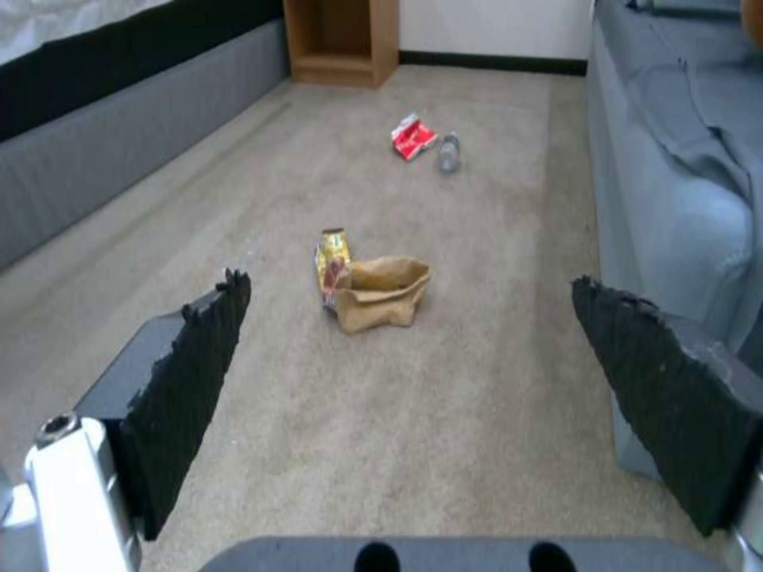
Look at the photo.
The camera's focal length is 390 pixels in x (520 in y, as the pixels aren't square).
### What's the depth to the brown paper bag?
1) 72 cm 2) 18 cm 3) 142 cm 4) 36 cm
1)

### Distance from camera: which is greater, the gold snack wrapper or the red-and-white packet?
1) the gold snack wrapper 2) the red-and-white packet
2)

### How big is the brown paper bag along its longest side?
1) 17 cm 2) 11 cm
1)

### In three-dimensional space, how far apart are the gold snack wrapper at [332, 249] and the brown paper bag at [380, 291]?
1) 80 cm 2) 37 cm 3) 17 cm
3)

